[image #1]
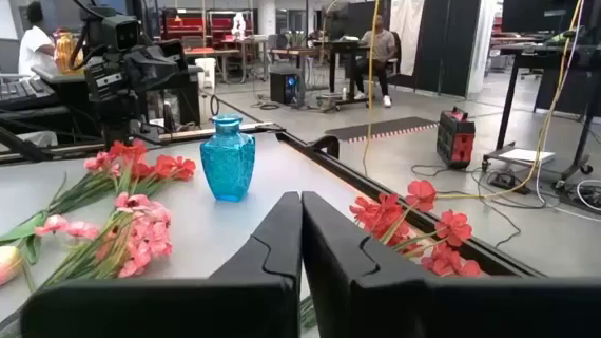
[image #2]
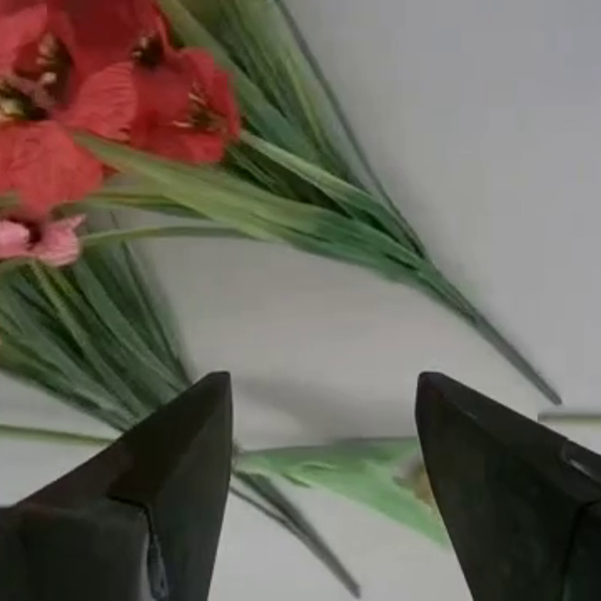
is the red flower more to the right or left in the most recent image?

left

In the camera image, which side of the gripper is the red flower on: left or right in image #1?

right

